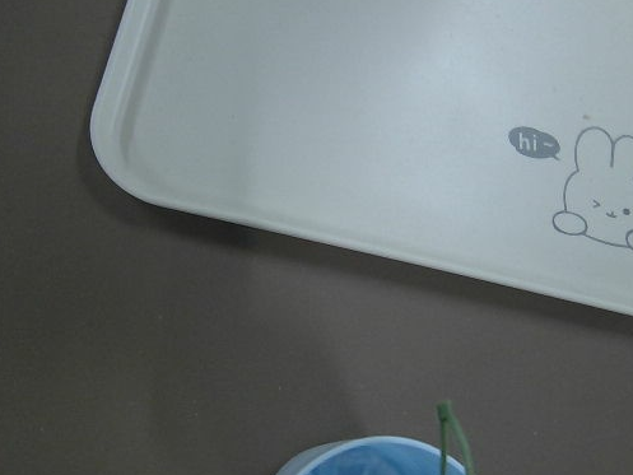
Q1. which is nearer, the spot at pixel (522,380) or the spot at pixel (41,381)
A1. The spot at pixel (41,381) is in front.

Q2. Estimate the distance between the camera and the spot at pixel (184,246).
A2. About 25.6 centimetres from the camera.

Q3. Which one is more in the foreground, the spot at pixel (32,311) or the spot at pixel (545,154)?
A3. The spot at pixel (32,311).

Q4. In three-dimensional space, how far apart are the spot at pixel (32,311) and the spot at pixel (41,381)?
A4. Around 2.8 centimetres, point to point.

